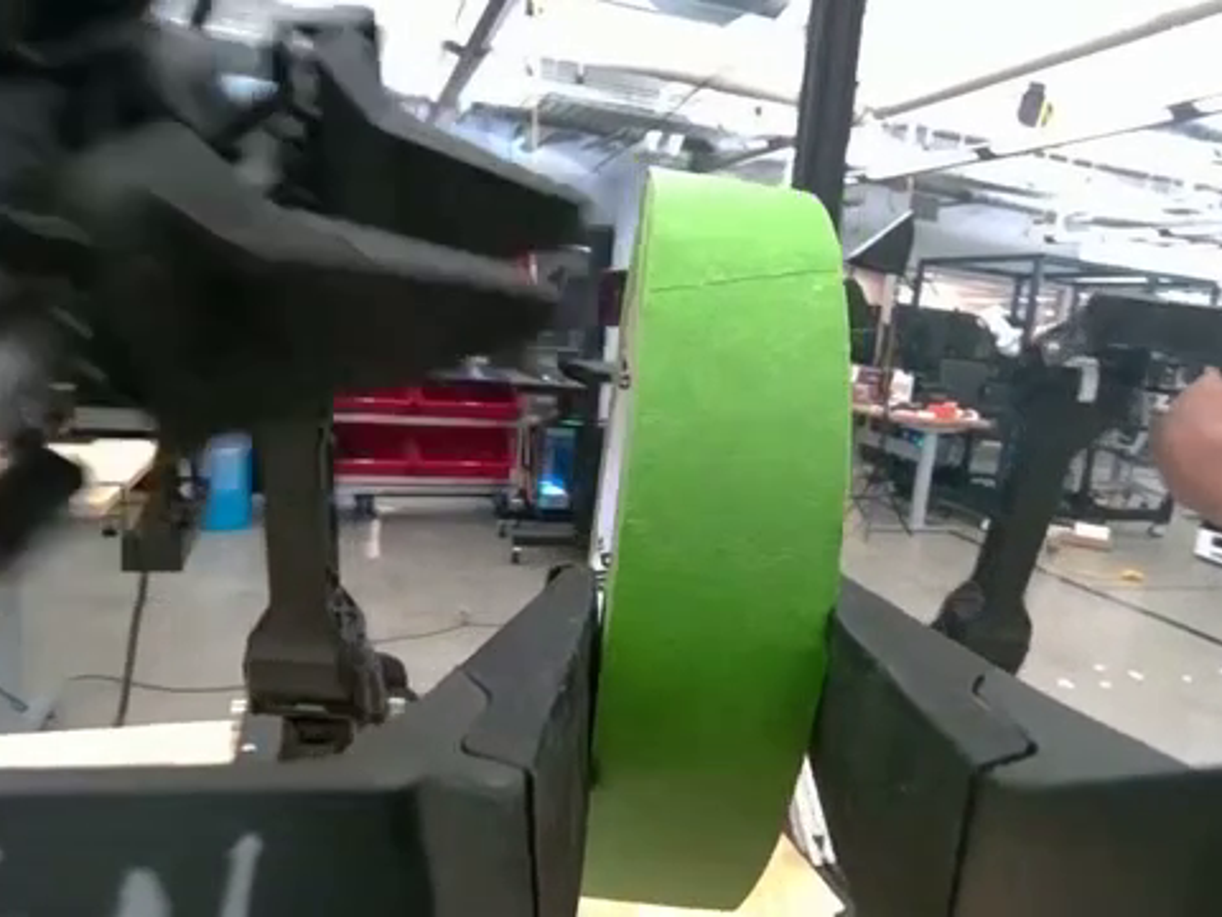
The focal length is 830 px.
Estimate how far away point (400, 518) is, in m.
4.409
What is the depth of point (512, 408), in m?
4.127
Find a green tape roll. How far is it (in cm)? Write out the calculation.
Location: (729, 447)
Edge pixels: (612, 533), (838, 554)
Span in the image = √((838 − 612)² + (554 − 533)²) = 227 px
Physical span ≈ 2.5 cm
Depth = focal length × physical span ÷ span in the image = 830 × 2.5 ÷ 227 = 9.1 cm
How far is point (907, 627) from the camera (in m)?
0.086
